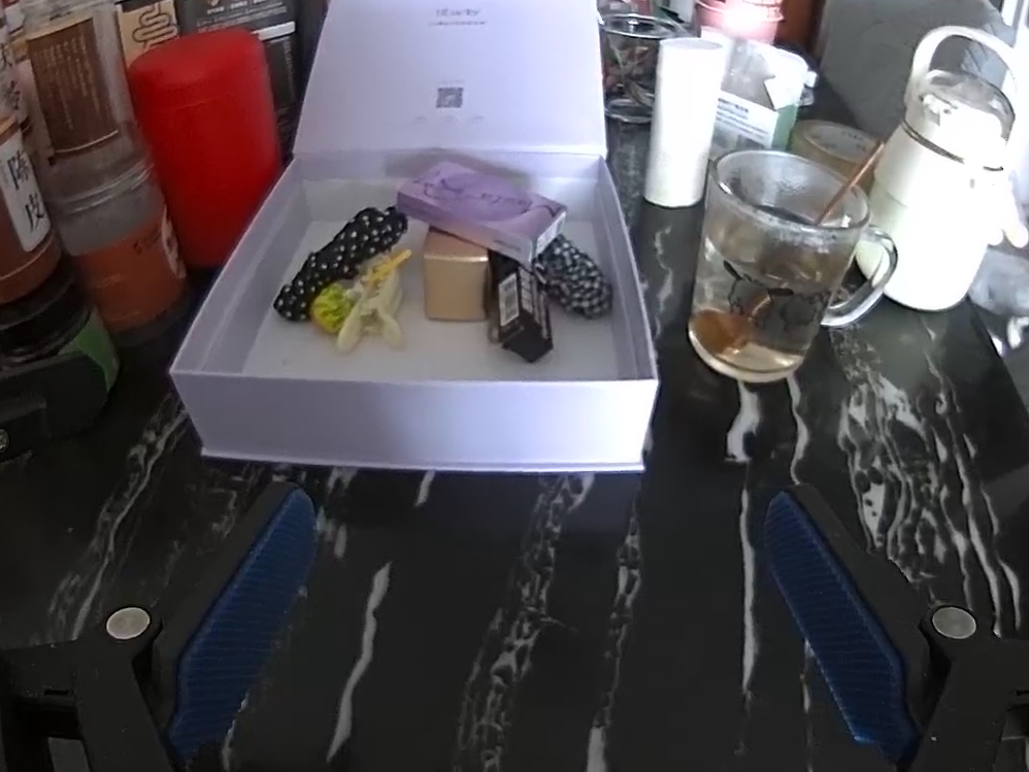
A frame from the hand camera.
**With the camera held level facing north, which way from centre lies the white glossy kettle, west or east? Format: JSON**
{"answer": "east"}

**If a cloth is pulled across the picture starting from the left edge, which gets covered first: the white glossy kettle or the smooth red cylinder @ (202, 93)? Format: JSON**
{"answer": "the smooth red cylinder"}

